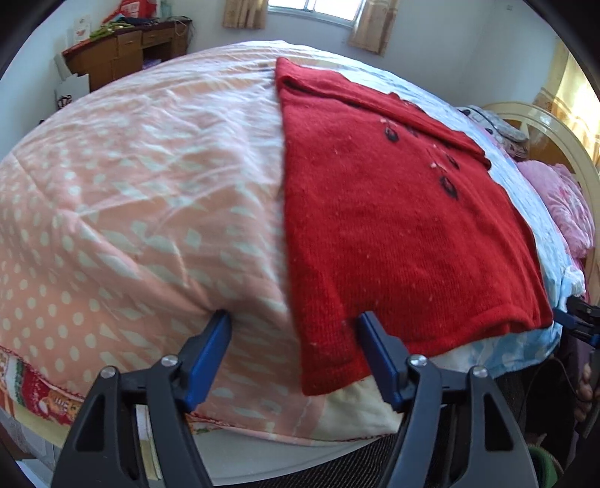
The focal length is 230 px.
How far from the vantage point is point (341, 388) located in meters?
0.107

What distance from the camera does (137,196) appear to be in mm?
103

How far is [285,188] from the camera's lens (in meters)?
0.136

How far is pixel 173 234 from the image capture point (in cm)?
10.1

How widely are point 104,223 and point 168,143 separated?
73 millimetres

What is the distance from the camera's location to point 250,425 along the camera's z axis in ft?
0.311

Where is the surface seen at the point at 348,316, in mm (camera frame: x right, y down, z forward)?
(28, 30, 111)

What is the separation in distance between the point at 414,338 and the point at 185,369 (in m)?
0.117

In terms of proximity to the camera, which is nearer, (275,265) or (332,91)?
(275,265)

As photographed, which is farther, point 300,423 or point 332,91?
point 332,91

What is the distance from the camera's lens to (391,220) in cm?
14.3

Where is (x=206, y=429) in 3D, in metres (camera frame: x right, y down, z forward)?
(-0.046, 0.093, 0.090)

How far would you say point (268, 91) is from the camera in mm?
222

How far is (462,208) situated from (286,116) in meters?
0.187

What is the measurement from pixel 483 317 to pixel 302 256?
13.9 cm

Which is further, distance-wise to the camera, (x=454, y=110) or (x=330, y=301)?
(x=454, y=110)

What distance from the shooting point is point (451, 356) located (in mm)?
118
